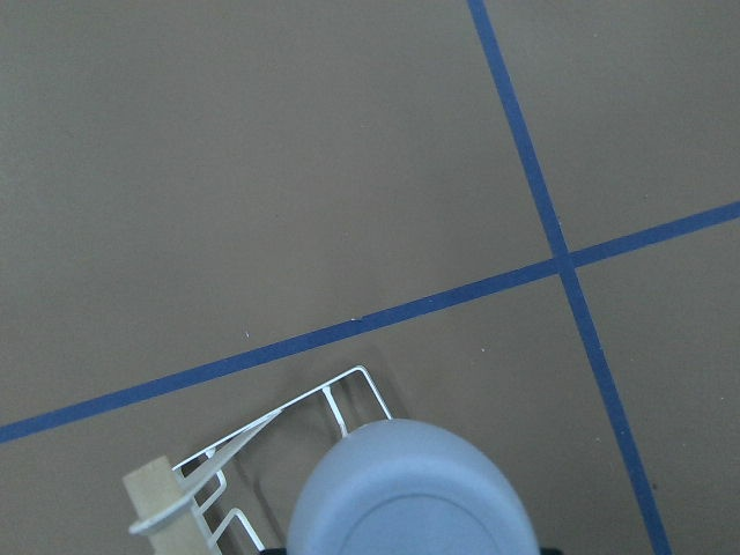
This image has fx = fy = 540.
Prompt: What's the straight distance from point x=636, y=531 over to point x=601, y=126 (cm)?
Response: I'd say 25.2 cm.

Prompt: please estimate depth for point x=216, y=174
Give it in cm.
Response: Somewhere near 34.8 cm.

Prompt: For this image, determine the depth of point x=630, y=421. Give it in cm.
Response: Somewhere near 33.0 cm.

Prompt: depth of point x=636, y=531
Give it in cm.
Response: 32.5 cm or so.

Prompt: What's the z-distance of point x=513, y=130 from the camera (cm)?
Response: 34.6 cm.

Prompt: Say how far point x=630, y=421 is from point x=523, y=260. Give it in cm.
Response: Approximately 11.8 cm.

